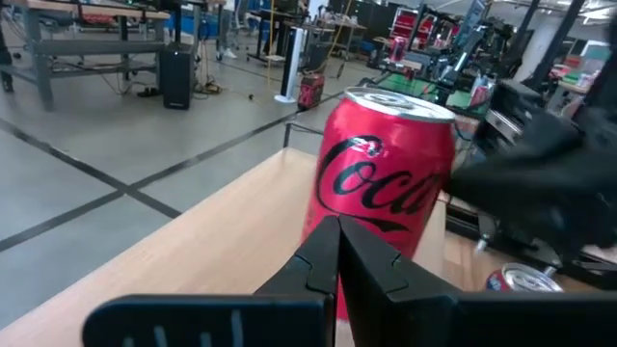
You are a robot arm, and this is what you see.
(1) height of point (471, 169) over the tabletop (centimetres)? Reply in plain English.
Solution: Point (471, 169) is 9.6 centimeters above the tabletop.
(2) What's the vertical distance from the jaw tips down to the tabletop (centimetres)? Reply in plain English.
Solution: The fingertips are 9.0 centimeters off the tabletop.
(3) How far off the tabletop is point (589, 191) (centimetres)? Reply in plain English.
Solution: Measured up from the tabletop, point (589, 191) is at 10.2 centimeters.
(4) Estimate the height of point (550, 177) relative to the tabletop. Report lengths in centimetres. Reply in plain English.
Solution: Measured up from the tabletop, point (550, 177) is at 10.2 centimeters.
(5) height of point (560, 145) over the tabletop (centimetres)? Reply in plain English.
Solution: Measured up from the tabletop, point (560, 145) is at 11.5 centimeters.
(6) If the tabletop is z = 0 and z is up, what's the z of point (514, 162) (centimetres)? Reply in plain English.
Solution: Relative to the tabletop, the height of point (514, 162) is 10.3 centimeters.
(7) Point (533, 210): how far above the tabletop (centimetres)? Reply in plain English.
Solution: Measured up from the tabletop, point (533, 210) is at 8.2 centimeters.
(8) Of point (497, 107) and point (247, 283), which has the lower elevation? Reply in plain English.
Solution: The one that's lower is point (247, 283).
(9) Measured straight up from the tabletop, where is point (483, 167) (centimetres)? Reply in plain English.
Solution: Relative to the tabletop, the height of point (483, 167) is 9.8 centimeters.
